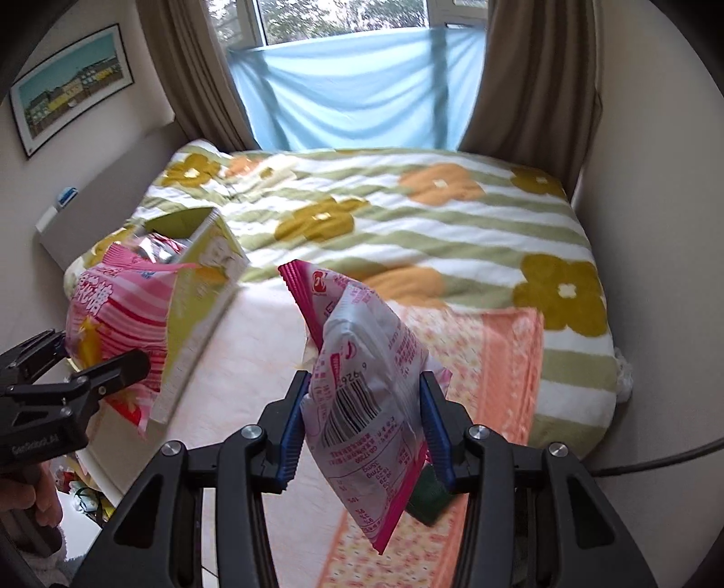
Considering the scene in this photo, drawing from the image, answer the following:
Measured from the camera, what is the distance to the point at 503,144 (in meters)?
0.883

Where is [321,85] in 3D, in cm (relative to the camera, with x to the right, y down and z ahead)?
(-19.5, -106.6, 100.6)

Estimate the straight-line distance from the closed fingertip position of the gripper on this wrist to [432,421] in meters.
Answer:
0.047

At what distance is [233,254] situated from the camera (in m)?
0.366

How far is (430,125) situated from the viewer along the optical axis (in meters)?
1.069

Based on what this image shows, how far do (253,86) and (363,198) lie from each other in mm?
1020

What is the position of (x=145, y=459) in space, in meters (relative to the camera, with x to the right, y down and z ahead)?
(-0.294, 0.206, 0.248)

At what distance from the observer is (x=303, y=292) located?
0.365 ft

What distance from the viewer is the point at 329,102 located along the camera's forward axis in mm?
1076

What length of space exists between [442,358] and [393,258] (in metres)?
0.366

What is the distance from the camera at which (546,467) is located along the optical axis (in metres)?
0.056

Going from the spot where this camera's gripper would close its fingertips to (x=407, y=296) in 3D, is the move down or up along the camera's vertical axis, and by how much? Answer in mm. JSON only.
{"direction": "up", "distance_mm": 59}

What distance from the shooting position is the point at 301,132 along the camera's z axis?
4.029 ft

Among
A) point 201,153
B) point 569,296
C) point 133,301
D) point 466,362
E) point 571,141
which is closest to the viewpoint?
point 133,301

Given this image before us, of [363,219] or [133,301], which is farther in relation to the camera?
[363,219]

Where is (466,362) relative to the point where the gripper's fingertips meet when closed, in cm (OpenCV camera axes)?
(11.4, 2.4, 15.8)

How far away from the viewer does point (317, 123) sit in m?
1.174

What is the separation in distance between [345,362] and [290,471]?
39 millimetres

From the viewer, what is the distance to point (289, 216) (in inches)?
31.56

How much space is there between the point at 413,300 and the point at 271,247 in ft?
1.383

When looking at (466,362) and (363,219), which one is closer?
(466,362)

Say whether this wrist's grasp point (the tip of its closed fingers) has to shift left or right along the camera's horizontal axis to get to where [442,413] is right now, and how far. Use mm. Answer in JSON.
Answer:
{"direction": "right", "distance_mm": 26}

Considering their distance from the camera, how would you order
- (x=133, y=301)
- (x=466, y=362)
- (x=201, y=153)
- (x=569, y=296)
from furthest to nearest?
1. (x=201, y=153)
2. (x=569, y=296)
3. (x=466, y=362)
4. (x=133, y=301)

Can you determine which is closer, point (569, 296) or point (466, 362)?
point (466, 362)

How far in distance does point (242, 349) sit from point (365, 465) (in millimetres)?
291

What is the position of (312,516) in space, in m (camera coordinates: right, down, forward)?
(-0.047, 0.203, 0.211)

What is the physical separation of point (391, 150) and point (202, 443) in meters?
1.057
